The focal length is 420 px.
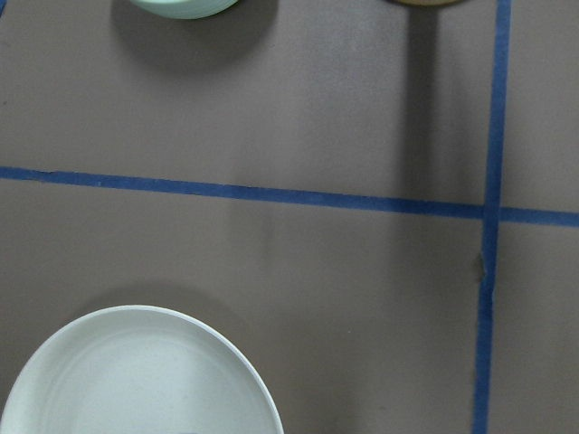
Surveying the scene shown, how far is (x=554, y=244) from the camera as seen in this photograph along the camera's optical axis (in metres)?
0.282

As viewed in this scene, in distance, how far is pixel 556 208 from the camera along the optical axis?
0.284 meters

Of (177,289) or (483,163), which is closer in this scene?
(483,163)

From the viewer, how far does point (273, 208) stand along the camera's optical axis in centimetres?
30.7

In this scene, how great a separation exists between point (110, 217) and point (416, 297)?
23.5 cm

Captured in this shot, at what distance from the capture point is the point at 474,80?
297mm

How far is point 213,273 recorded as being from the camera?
1.016ft

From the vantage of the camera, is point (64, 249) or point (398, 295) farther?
point (64, 249)

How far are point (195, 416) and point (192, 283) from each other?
0.094 m

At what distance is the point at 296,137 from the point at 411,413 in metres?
0.209

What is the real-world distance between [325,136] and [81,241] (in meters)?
0.203

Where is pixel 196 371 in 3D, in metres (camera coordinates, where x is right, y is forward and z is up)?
(-0.068, 0.301, -0.112)

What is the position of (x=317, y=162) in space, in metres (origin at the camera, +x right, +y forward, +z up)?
(0.019, 0.306, 0.039)

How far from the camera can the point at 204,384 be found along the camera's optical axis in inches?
11.79

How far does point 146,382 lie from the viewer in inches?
12.05

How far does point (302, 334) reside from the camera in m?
0.298

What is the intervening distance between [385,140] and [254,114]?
99 mm

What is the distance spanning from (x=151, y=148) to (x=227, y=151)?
6.0cm

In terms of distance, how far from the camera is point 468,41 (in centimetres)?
30.0

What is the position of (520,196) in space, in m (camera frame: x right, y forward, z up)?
(0.158, 0.287, 0.013)

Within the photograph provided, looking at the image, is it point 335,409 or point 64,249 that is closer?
point 335,409
